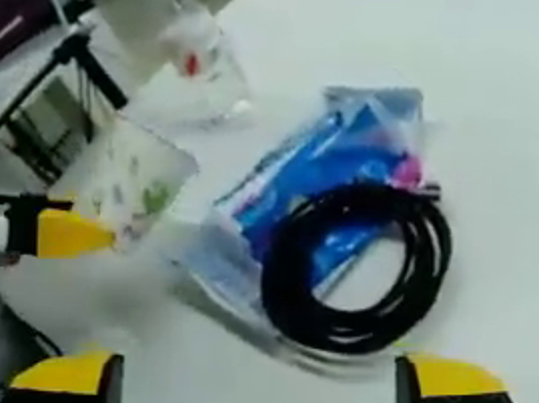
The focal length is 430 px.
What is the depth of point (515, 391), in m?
0.15
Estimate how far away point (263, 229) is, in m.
0.27
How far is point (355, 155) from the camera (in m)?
0.29
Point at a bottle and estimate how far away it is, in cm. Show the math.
Pixel: (195, 47)
Edges: (163, 52), (221, 32)
Size in the image = sqrt((221 - 163)^2 + (52 - 32)^2) = 61 px
Physical size: about 6.4 cm
Distance = focal length * physical size / size in the image = 430 * 6.4 / 61 = 45.1 cm
